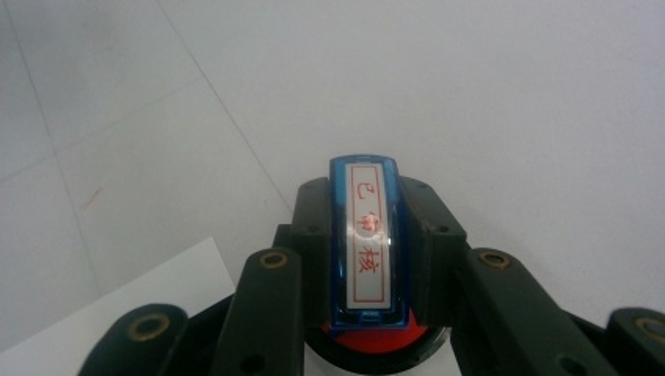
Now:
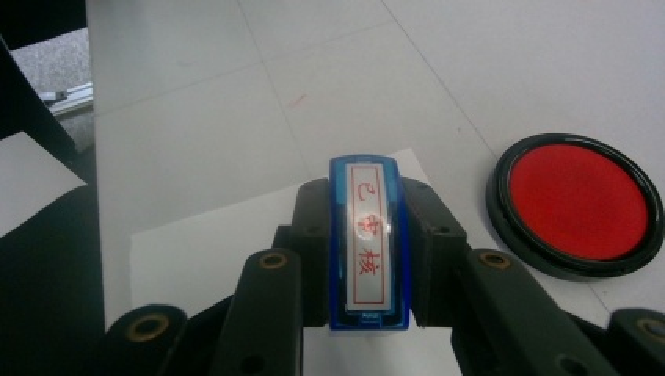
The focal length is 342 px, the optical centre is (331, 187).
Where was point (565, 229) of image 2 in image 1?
hidden
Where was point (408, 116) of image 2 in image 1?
[212, 196]
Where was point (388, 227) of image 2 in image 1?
moved
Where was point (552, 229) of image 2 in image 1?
hidden
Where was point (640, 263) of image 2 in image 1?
[432, 348]
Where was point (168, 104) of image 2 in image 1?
out of view
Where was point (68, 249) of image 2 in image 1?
out of view
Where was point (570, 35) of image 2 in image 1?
[386, 64]
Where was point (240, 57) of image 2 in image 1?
[30, 152]
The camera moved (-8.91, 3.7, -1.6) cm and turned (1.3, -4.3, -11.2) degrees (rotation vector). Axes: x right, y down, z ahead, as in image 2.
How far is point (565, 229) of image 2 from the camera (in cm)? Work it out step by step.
In image 1: hidden, so can't triangulate
Depth ~ 14.2 cm
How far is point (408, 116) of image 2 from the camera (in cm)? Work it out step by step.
In image 1: (212, 196)
Lens distortion: small
Without the rotation = (212, 196) rotated by (-1.3, 4.3, 11.2) degrees = (240, 183)
Shift in x = 240 - 408 = -168 px
Pixels from centre = 240 - 331 = -91 px
Depth = (focal length * move right - pixels from centre * move ahead) / shift = (342 * (-8.91) - (-91) * (-1.6)) / (-168) = (-3047.22 - 145.6) / (-168) = -3192.82 / (-168) = 19.0 cm
